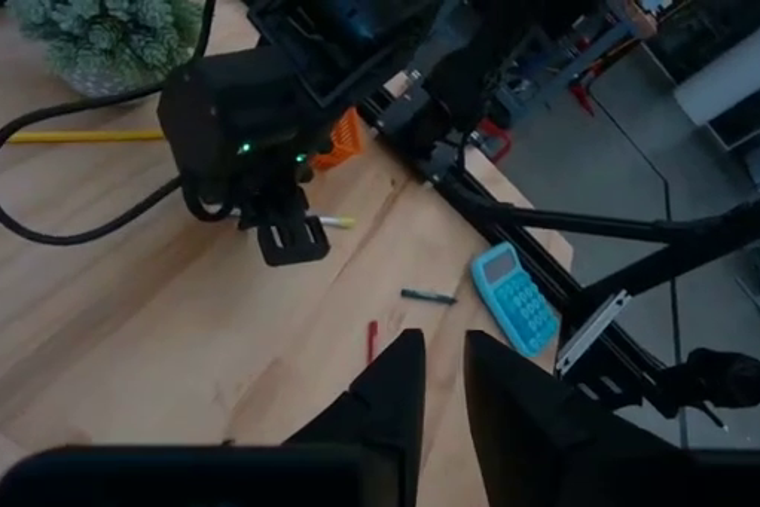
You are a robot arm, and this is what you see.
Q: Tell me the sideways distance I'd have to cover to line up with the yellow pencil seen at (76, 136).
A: left 29.4 centimeters
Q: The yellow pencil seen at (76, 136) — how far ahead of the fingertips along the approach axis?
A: 32.8 centimeters
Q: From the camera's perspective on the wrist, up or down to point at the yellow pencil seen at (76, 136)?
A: up
